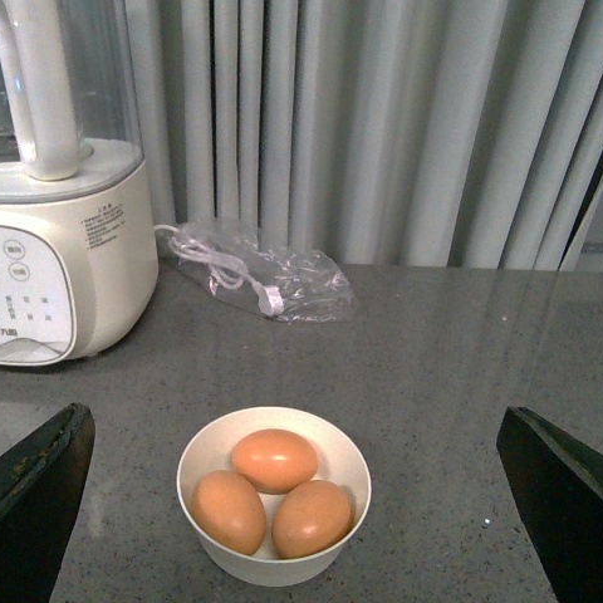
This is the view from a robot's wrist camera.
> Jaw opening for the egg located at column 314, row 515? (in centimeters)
4.9 centimeters
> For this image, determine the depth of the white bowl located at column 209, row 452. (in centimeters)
33.6 centimeters
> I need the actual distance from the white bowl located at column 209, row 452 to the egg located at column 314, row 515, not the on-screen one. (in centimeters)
8.6 centimeters
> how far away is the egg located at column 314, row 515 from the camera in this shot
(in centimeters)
28.3 centimeters
